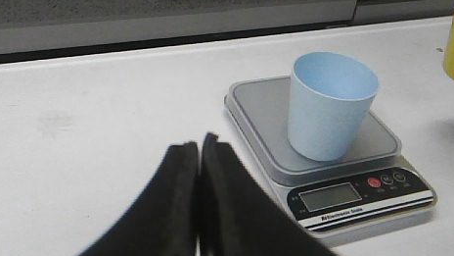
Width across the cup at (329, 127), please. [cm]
6.8 centimetres
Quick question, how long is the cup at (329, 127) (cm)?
10.1 centimetres
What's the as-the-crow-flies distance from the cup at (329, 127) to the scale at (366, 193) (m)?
0.081 metres
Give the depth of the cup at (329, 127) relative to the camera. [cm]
41.9 centimetres
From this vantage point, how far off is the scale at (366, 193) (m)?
0.446 metres
